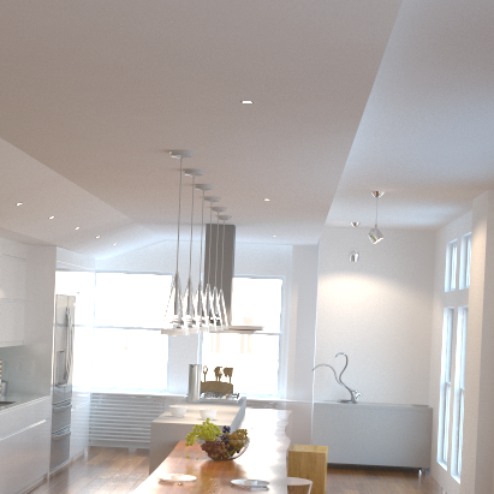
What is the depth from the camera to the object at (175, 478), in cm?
608.1
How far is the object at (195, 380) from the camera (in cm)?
993.1
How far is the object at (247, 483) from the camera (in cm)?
600.2
